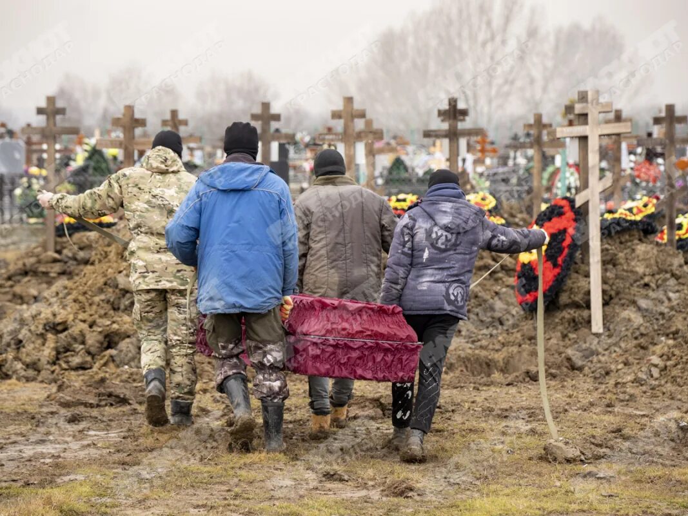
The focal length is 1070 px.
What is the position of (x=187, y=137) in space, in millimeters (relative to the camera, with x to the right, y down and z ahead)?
(-3026, -2322, 20695)

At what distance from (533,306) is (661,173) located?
58.1ft

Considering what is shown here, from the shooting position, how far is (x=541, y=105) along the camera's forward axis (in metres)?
69.4

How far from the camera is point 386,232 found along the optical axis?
7272mm

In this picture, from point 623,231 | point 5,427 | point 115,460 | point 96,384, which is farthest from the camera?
point 623,231

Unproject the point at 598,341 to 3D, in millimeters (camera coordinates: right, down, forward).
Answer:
(2512, 826, 10630)

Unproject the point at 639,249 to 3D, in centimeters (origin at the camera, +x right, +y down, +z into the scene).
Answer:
(318, -9, 1157)

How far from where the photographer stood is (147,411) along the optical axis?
292 inches

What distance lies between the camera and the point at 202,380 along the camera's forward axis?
10.1 meters

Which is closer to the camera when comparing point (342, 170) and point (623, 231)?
point (342, 170)

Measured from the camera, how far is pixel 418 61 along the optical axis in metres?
72.4

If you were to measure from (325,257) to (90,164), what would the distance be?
16.7m

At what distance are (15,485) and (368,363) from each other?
211cm

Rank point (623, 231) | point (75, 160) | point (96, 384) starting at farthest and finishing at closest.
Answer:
point (75, 160), point (623, 231), point (96, 384)

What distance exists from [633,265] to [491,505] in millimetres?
6712

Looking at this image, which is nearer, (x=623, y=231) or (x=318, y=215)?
(x=318, y=215)

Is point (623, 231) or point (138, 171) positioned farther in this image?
point (623, 231)

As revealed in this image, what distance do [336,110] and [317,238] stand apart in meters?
9.80

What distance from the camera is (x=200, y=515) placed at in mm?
5018

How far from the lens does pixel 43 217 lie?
948 inches

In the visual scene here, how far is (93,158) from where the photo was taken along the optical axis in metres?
23.7

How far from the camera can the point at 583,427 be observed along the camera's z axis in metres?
7.47

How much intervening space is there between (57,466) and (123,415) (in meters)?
2.00
